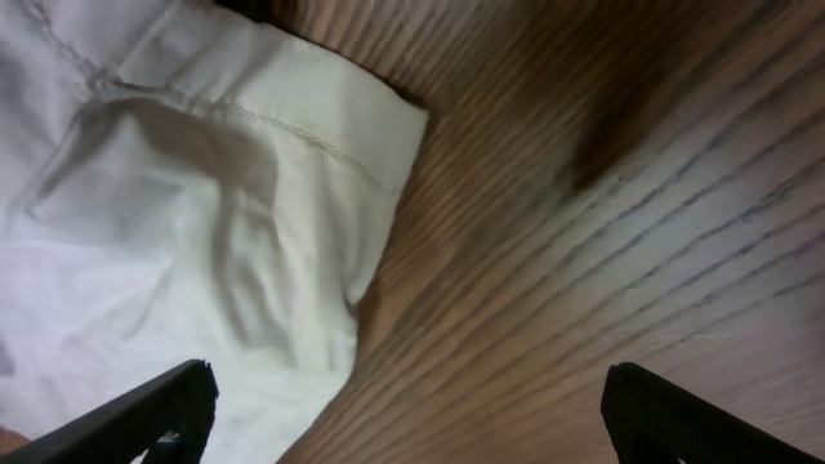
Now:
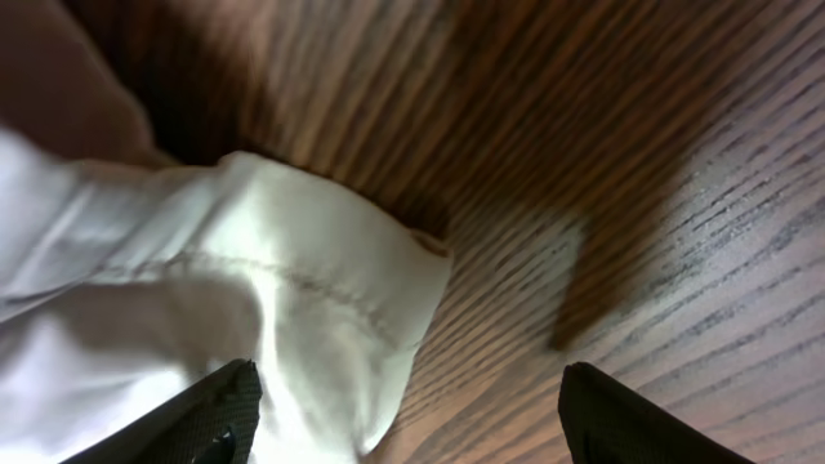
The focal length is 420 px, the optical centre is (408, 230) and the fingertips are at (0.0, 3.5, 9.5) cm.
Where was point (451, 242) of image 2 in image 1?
[429, 107]
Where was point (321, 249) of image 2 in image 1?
[328, 114]
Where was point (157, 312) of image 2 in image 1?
[203, 140]
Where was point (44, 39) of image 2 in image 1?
out of view
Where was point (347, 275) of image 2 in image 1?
[346, 137]
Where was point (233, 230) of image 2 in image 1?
[262, 91]
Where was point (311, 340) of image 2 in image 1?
[314, 190]
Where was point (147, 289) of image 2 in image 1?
[196, 122]
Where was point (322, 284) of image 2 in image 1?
[326, 144]
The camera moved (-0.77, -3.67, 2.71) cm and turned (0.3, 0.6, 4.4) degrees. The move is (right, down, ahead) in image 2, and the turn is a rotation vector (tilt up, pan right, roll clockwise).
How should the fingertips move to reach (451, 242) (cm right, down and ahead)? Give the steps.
Match in image 1: (429, 107)
Lens distortion: small
With the camera's turn undone = (429, 107) rotated by (-0.3, -0.6, -4.4) degrees = (415, 108)
Parallax in y = 108 - 242 = -134 px
Pixels from centre = 108 - 230 = -122 px
Depth = (focal length * move down - pixels from centre * move ahead) / parallax = (420 * (-3.67) - (-122) * 2.71) / (-134) = (-1541.4 - (-330.62)) / (-134) = -1210.78 / (-134) = 9.0 cm
Right of the camera = (x - centre x) * depth / focal length = (451 - 408) * 9.0 / 420 = 0.9 cm
Down from the camera = (y - centre y) * depth / focal length = (242 - 230) * 9.0 / 420 = 0.3 cm
Offset = (right, down, depth) - fingertips = (0.9, 0.3, 9.0) - (0.0, 3.5, 9.5) = (0.9, -3.2, -0.5) cm
Would the fingertips close on that exact spot? no
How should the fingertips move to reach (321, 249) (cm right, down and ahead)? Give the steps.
Match in image 1: (328, 114)
Lens distortion: small
With the camera's turn undone = (328, 114) rotated by (-0.3, -0.6, -4.4) degrees = (315, 123)
Parallax in y = 123 - 249 = -126 px
Pixels from centre = 123 - 230 = -107 px
Depth = (focal length * move down - pixels from centre * move ahead) / parallax = (420 * (-3.67) - (-107) * 2.71) / (-126) = (-1541.4 - (-289.97)) / (-126) = -1251.43 / (-126) = 9.9 cm
Right of the camera = (x - centre x) * depth / focal length = (321 - 408) * 9.9 / 420 = -2.1 cm
Down from the camera = (y - centre y) * depth / focal length = (249 - 230) * 9.9 / 420 = 0.4 cm
Offset = (right, down, depth) - fingertips = (-2.1, 0.4, 9.9) - (0.0, 3.5, 9.5) = (-2.1, -3.1, 0.4) cm
Would the fingertips close on that exact spot? no
